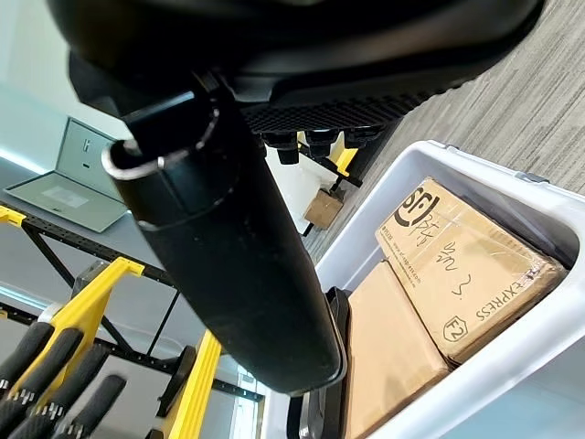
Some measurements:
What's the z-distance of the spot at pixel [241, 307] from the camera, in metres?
About 0.065 metres.
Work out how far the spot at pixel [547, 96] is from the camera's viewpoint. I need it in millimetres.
About 822 millimetres.
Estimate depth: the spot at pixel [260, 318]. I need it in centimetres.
About 6.7 centimetres.
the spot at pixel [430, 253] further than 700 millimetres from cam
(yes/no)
No.
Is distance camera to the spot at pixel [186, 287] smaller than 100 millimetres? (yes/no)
Yes.
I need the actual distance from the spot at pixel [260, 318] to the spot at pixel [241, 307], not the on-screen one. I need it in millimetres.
About 6 millimetres.
